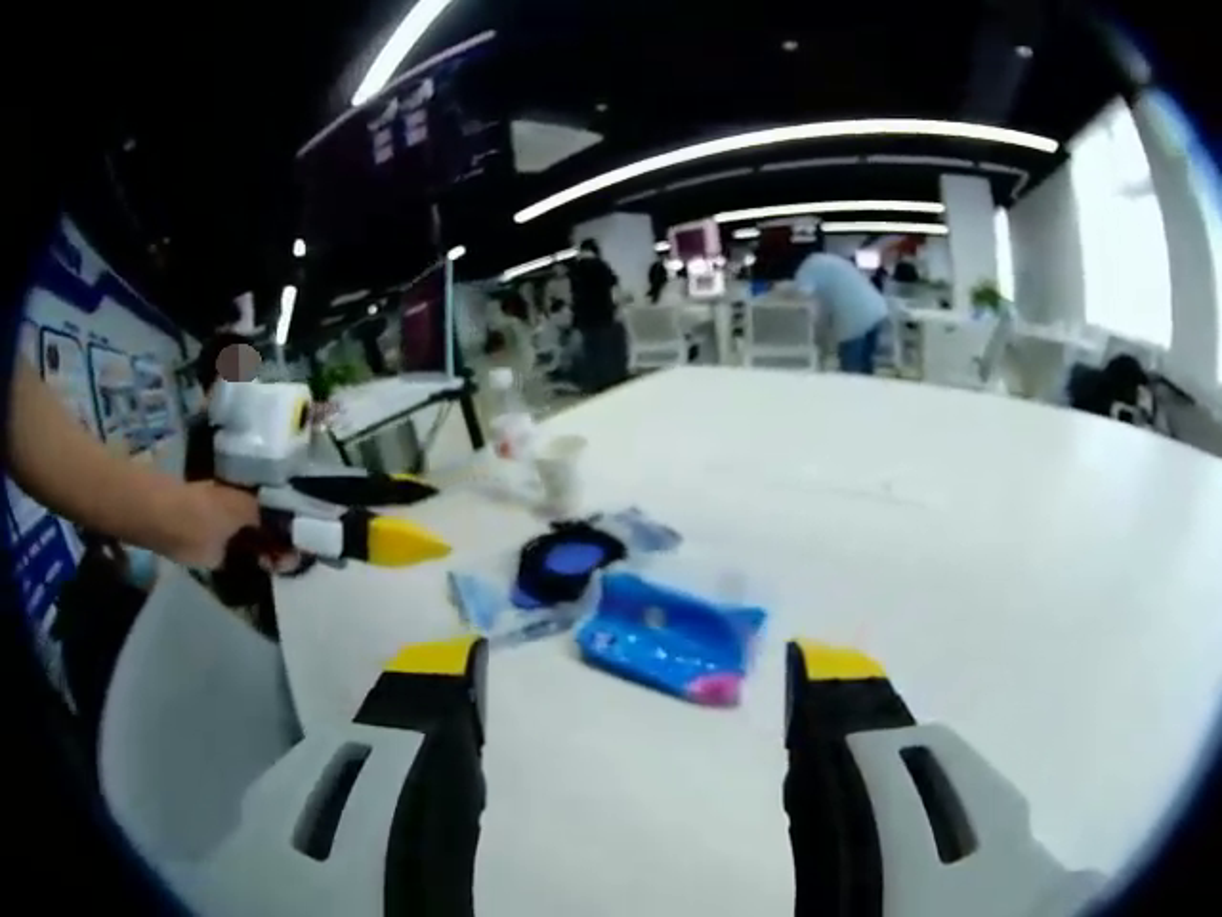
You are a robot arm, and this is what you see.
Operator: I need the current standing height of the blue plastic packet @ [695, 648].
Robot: Its top is 4.3 centimetres up.
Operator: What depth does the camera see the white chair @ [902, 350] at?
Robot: 247.4 centimetres, roughly.
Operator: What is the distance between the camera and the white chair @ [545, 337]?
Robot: Somewhere near 409.5 centimetres.
